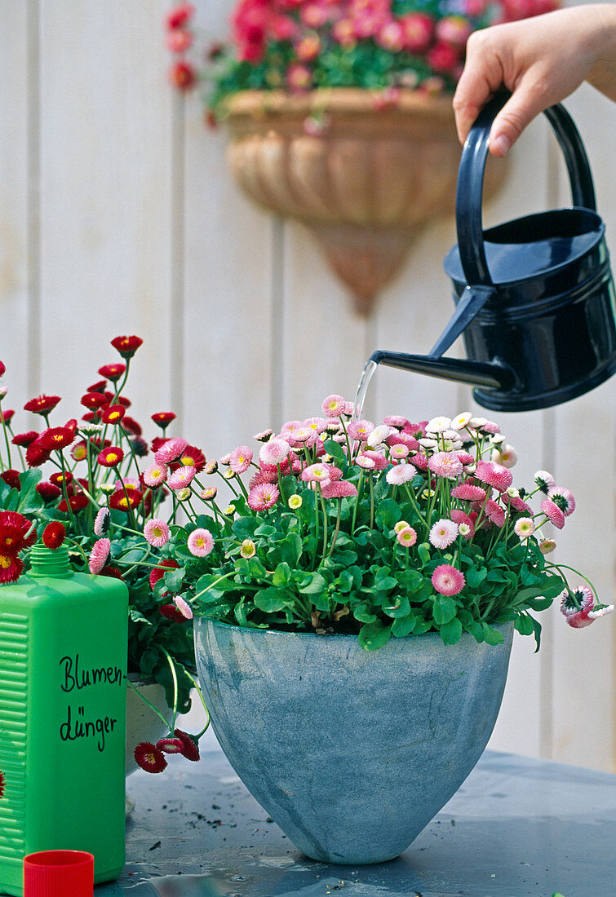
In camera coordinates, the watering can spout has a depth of 4.0 ft.
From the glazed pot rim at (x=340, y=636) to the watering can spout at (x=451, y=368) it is 0.9 ft.
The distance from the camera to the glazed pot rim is 3.4 ft.
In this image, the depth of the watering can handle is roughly 4.1 ft.
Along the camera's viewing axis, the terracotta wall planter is 6.7 ft out.
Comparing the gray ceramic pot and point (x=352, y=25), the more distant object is point (x=352, y=25).
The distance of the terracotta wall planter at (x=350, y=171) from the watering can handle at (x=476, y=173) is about 2.7 ft.
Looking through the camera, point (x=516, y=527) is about 3.5 ft away.
